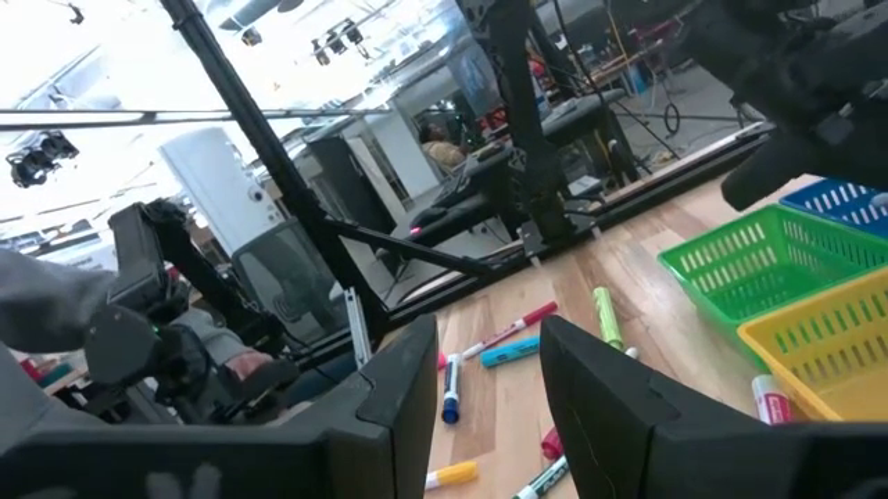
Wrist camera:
**Please say distance from gripper finger tip until the blue basket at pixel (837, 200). (Unit: metres) Roughly is fine. Just the number.**
0.44

